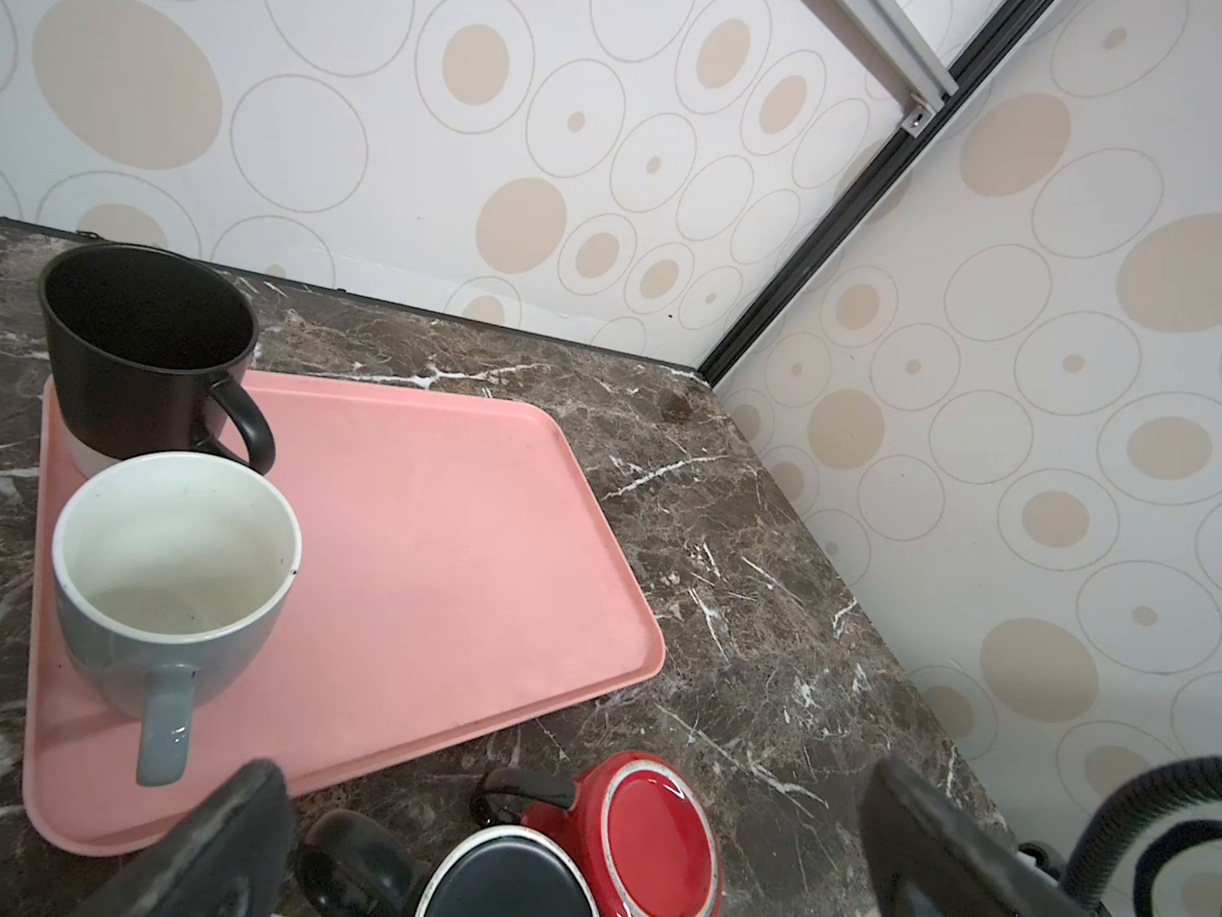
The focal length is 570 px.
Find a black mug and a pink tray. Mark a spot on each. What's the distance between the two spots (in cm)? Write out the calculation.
Black mug: pixel (154, 329), depth: about 32.1 cm
Pink tray: pixel (468, 614), depth: about 39.3 cm
Difference across the image: about 23.3 cm
Depth difference = 39.3 - 32.1 = 7.2 cm
Straight-line distance = sqrt(difference across the image^2 + depth difference^2) = sqrt(23.3^2 + 7.2^2) = 24.4 cm
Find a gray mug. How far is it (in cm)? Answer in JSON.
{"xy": [176, 533], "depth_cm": 26.2}
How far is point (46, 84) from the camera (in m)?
0.38
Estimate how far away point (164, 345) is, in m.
0.33
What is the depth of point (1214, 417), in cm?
54.1
